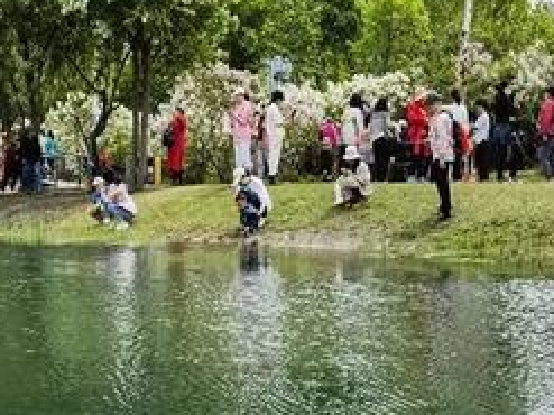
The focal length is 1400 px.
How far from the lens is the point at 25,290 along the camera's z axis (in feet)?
51.7

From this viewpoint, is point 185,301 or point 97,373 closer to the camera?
point 97,373

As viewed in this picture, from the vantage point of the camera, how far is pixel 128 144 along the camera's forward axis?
116 feet

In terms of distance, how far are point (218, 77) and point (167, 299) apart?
17.0 m

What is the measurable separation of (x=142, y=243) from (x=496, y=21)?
64.0 feet

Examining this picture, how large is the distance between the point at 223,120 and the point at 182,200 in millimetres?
6041

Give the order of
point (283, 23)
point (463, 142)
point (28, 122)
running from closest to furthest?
point (463, 142)
point (28, 122)
point (283, 23)

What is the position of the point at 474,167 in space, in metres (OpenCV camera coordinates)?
(3.88, -0.80, 27.59)

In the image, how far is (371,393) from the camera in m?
9.14

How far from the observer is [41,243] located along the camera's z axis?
23.3 metres

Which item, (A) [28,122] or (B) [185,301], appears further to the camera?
(A) [28,122]

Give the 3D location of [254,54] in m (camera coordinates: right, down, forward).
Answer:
(-0.76, -5.15, 47.32)

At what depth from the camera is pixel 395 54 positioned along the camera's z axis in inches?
1938

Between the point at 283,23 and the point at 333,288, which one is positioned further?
the point at 283,23

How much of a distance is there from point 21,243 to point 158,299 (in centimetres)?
950

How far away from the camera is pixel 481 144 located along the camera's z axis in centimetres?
2625

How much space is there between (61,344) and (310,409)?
11.5 ft

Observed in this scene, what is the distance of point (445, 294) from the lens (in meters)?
14.3

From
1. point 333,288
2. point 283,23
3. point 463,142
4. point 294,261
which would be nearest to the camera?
point 333,288

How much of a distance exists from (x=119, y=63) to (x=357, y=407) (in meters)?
23.0

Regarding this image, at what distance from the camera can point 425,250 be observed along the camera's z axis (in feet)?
62.2

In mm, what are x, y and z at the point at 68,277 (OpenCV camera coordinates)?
(-2528, 841, 17102)

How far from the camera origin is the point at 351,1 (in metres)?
53.8
